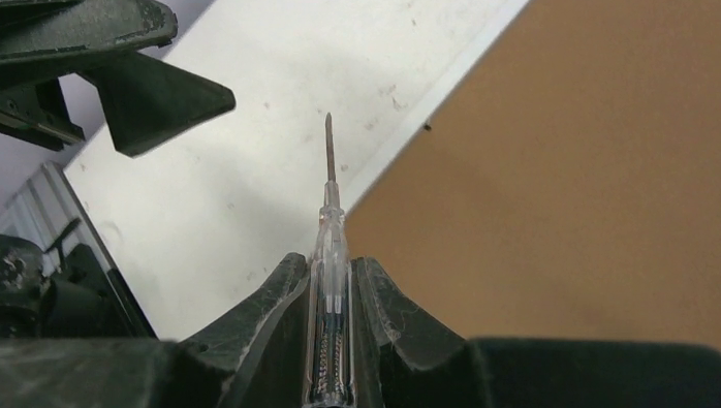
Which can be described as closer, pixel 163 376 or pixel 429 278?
pixel 163 376

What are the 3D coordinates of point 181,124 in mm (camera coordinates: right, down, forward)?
(-105, -46, 257)

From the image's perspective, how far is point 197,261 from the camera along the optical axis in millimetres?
434

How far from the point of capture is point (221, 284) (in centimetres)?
41.2

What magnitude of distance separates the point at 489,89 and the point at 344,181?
5.64 inches

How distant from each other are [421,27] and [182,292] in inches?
13.76

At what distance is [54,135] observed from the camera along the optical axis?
8.77 inches

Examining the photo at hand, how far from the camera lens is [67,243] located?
519mm

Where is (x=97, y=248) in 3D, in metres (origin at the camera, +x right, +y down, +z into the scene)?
(-0.300, 0.051, 0.496)

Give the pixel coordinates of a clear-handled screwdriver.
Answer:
(330, 210)

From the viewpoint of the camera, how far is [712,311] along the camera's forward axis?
0.253m

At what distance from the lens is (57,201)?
563 mm

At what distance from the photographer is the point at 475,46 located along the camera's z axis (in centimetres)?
41.0

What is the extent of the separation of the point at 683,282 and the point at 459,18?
0.293 metres

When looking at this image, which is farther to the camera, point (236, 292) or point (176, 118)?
point (236, 292)

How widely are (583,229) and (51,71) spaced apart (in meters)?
0.299

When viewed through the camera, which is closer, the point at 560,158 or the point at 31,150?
the point at 560,158

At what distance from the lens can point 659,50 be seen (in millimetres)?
328
